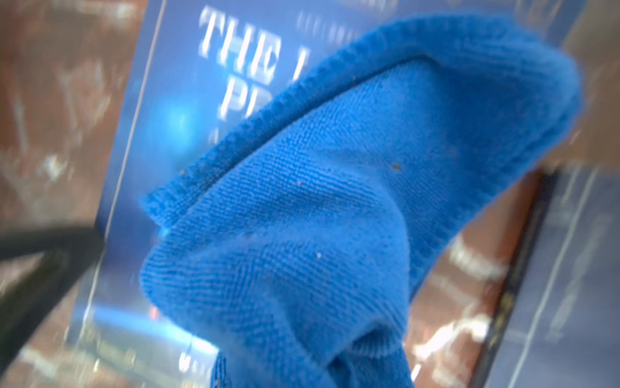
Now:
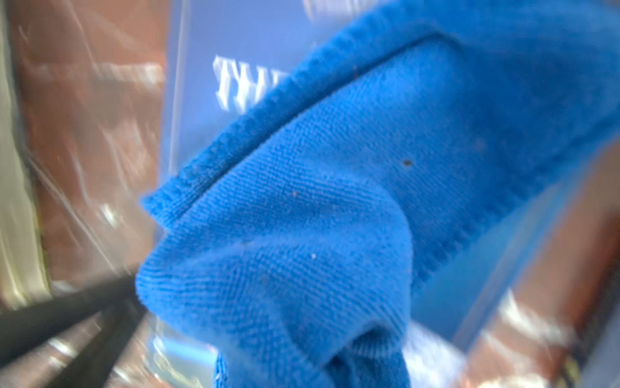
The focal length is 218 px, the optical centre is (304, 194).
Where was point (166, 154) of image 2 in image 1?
[132, 100]
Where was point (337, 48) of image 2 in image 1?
moved
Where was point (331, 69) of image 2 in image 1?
moved
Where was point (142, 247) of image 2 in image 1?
[93, 207]
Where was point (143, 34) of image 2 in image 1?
out of view
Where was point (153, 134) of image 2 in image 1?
[119, 79]
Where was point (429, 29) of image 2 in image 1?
moved
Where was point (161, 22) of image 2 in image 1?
out of view
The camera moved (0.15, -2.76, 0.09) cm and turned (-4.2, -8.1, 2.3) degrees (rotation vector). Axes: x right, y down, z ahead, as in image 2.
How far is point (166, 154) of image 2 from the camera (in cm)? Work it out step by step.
In image 1: (132, 100)
Lens distortion: small, but non-square pixels can throw off triangulation
Depth by eye ≈ 11.0 cm
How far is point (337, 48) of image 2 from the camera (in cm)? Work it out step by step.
In image 1: it moved, so can't triangulate
Depth by eye ≈ 7.1 cm
